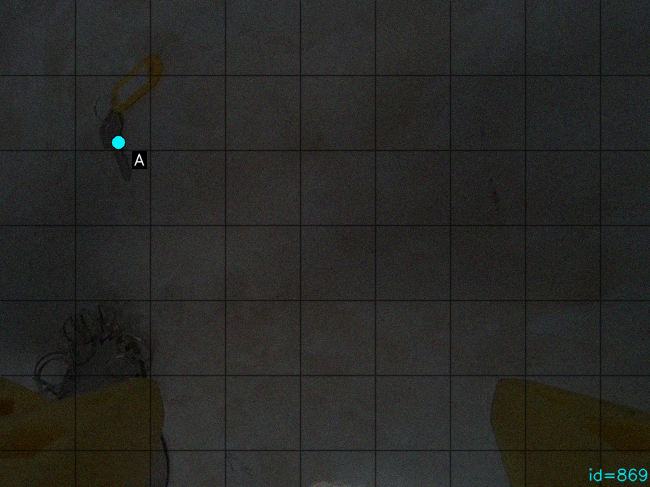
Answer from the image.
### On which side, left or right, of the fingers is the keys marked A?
left

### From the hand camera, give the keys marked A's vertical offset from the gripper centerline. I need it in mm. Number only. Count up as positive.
+21

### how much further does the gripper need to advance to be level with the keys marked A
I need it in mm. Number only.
197

